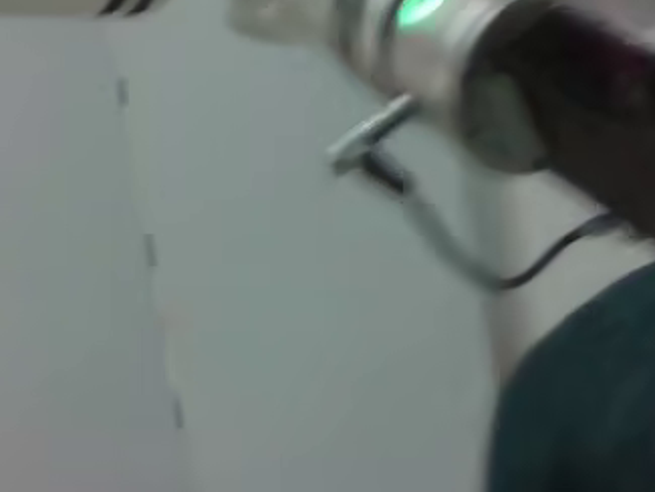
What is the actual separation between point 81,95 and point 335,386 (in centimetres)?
40.8

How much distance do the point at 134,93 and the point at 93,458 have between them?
1.320 ft

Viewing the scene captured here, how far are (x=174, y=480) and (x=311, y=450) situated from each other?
0.158 meters

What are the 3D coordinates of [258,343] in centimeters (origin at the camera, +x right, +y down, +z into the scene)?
(-7.4, 10.5, 130.5)

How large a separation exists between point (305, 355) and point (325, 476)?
0.137 m

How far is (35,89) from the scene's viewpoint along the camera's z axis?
4.235 feet

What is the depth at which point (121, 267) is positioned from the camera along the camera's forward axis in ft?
4.300

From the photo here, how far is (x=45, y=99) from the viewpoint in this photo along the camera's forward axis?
1292 millimetres

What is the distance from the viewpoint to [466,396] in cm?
127.8

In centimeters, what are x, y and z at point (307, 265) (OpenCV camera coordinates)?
(-2.1, 2.0, 128.0)

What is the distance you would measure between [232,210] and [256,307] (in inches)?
4.20

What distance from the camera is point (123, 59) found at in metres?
1.275

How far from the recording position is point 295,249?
127.9 centimetres

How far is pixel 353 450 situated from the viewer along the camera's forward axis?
131.0cm

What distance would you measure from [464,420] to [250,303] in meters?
0.258

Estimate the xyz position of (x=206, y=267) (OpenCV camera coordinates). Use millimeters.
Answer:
(-129, 23, 1299)

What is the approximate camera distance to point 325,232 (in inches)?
49.99

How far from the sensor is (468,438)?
1.286 meters
